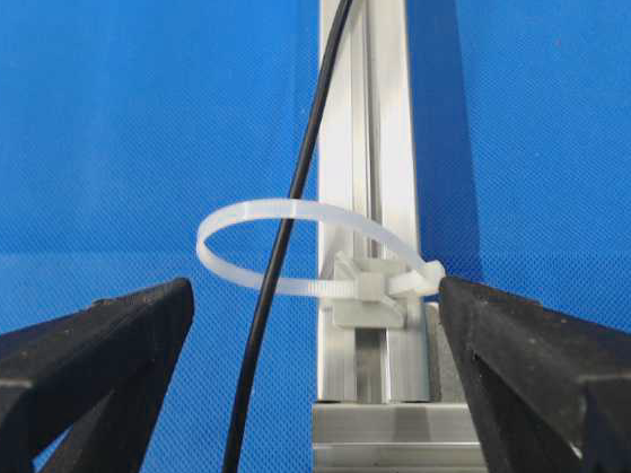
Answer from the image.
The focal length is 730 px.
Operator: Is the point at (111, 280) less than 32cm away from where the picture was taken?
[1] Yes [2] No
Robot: 1
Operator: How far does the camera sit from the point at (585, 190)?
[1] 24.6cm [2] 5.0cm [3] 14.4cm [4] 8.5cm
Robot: 1
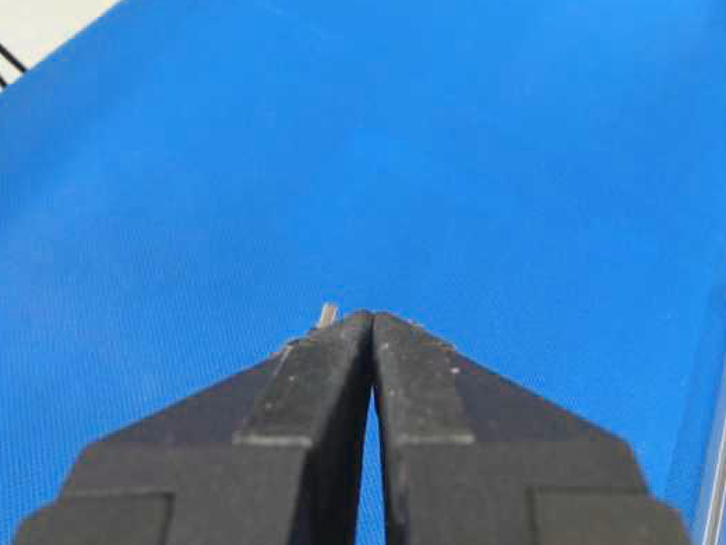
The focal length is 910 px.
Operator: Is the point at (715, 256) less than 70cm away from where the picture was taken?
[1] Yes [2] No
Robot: 1
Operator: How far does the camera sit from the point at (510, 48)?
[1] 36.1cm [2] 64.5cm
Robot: 1
